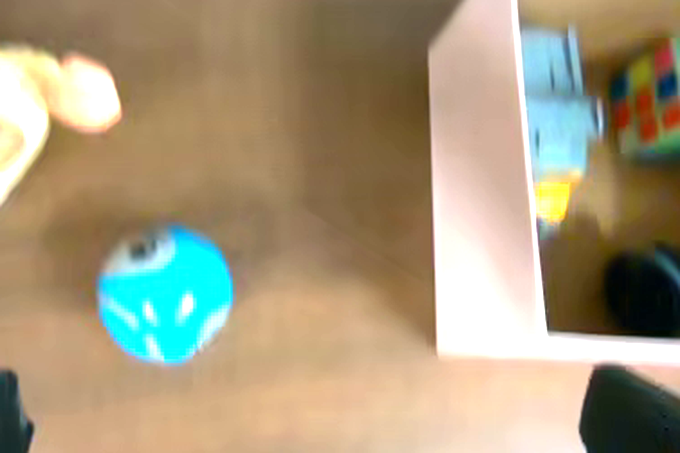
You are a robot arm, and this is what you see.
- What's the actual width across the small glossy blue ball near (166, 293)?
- That'd be about 2.3 inches.
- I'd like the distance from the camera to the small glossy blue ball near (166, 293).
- Maybe 9.6 inches.
